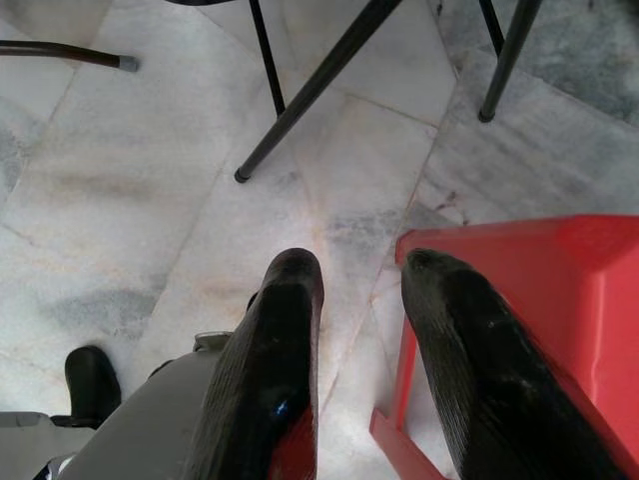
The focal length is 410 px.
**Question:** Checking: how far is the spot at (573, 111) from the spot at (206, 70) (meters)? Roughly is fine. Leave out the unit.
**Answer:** 0.62

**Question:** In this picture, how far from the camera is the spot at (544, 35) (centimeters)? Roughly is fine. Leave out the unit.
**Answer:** 69

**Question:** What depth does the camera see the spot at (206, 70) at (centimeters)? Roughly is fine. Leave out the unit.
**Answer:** 68

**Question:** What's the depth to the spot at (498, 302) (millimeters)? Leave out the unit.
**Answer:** 69

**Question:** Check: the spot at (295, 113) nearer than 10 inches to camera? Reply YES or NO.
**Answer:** NO.

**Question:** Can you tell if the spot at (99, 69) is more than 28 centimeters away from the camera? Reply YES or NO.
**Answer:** YES.

